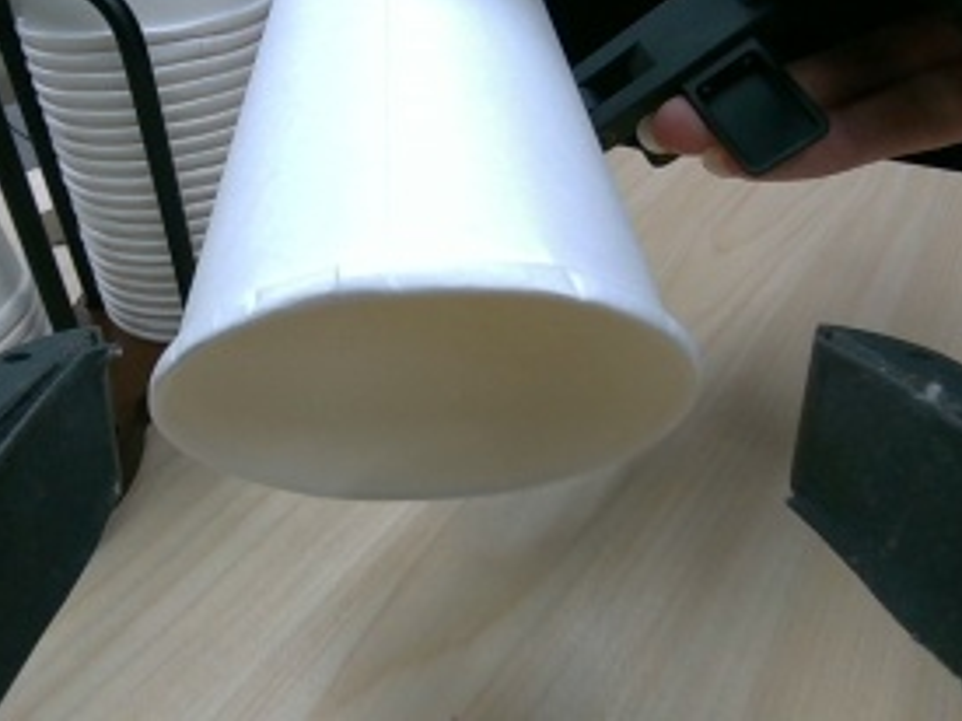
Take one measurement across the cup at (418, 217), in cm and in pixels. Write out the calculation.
Actual size: about 6.2 cm
Opposite edges: (233, 158), (657, 293)
Size in the image = sqrt((657 - 233)^2 + (293 - 158)^2) = 445 px
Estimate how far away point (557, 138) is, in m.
0.104
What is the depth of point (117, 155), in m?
0.212
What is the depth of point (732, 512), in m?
0.193
